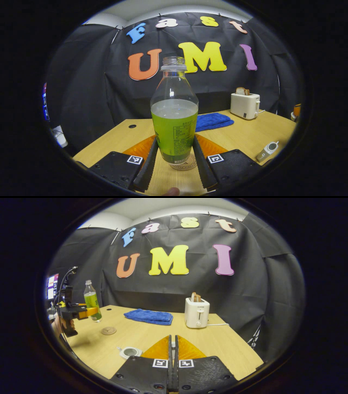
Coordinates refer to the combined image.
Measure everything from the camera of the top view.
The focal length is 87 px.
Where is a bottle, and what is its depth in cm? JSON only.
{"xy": [174, 119], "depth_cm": 8.9}
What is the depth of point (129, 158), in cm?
6.2
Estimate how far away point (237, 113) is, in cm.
42.1
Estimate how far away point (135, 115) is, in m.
0.643
